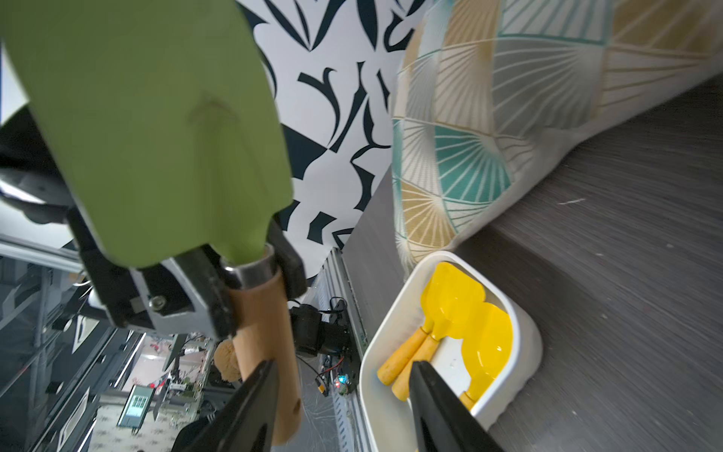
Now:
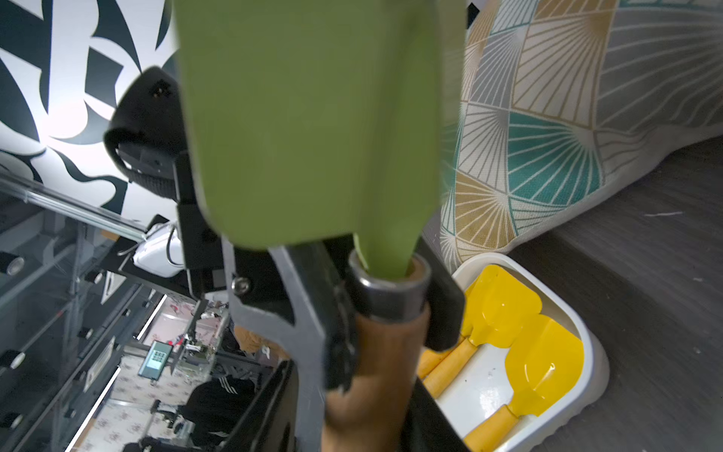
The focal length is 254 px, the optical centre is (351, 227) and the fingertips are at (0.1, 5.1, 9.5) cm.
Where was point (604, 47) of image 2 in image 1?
[491, 69]
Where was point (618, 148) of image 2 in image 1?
[517, 150]
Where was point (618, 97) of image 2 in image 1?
[506, 109]
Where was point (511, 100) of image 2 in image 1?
[433, 115]
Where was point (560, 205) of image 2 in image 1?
[484, 203]
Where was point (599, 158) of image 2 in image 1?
[504, 159]
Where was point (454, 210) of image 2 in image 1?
[403, 216]
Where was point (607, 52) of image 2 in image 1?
[493, 73]
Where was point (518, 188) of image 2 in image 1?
[449, 191]
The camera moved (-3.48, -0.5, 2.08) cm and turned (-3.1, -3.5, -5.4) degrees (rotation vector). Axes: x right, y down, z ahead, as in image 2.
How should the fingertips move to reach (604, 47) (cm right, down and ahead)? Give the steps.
Same point in image 1: (491, 69)
Lens distortion: small
Without the rotation = (491, 69) rotated by (3.1, 3.5, 5.4) degrees = (534, 58)
Parallax in x = 534 - 604 = -70 px
Pixels from centre = 534 - 351 = 183 px
Depth = (focal length * move right - pixels from centre * move ahead) / parallax = (254 * (-3.48) - 183 * 2.08) / (-70) = (-883.92 - 380.64) / (-70) = -1264.56 / (-70) = 18.1 cm
Right of the camera: about 18.2 cm
Down from the camera: about -12.0 cm
From the fingertips = (right, down, depth) - fingertips = (18.2, -12.0, 18.1) - (0.1, 5.1, 9.5) = (18.1, -17.1, 8.6) cm
Between the fingers? no
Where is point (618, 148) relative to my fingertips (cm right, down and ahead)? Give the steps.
Same point in image 1: (517, 150)
Lens distortion: small
Without the rotation = (517, 150) rotated by (3.1, 3.5, 5.4) degrees = (551, 149)
Parallax in x = 551 - 618 = -67 px
Pixels from centre = 551 - 351 = 200 px
Depth = (focal length * move right - pixels from centre * move ahead) / parallax = (254 * (-3.48) - 200 * 2.08) / (-67) = (-883.92 - 416) / (-67) = -1299.92 / (-67) = 19.4 cm
Right of the camera: about 20.5 cm
Down from the camera: about -5.7 cm
From the fingertips = (right, down, depth) - fingertips = (20.5, -5.7, 19.4) - (0.1, 5.1, 9.5) = (20.4, -10.8, 9.9) cm
Between the fingers? no
